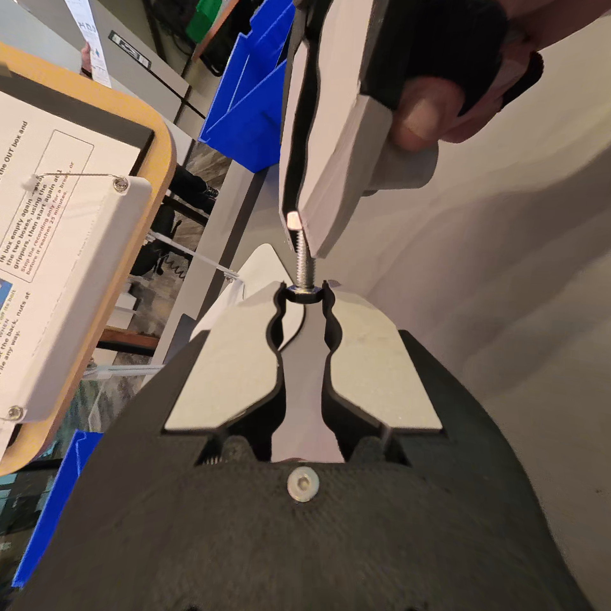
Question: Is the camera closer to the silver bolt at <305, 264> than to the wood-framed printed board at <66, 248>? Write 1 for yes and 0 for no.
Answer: 1

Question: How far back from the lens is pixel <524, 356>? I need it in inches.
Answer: It's 5.7 in away.

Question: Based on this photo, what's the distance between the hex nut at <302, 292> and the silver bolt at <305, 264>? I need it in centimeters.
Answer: About 1.3 cm, straight-line.

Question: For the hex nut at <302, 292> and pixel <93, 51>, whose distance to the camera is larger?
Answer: Pixel <93, 51> is the farther one.

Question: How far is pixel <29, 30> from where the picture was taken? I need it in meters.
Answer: Maybe 2.925 m.

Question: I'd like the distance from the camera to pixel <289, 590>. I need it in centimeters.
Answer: Depth: 3.8 cm.

